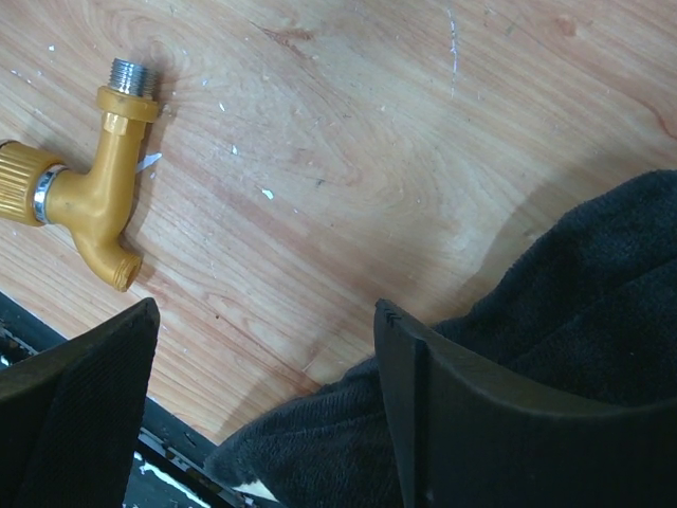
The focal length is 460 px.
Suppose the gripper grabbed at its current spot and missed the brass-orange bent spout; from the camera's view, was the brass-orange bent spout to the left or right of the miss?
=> Left
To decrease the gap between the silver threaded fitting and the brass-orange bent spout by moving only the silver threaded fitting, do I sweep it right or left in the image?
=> Left
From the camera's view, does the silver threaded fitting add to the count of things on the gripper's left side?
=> Yes
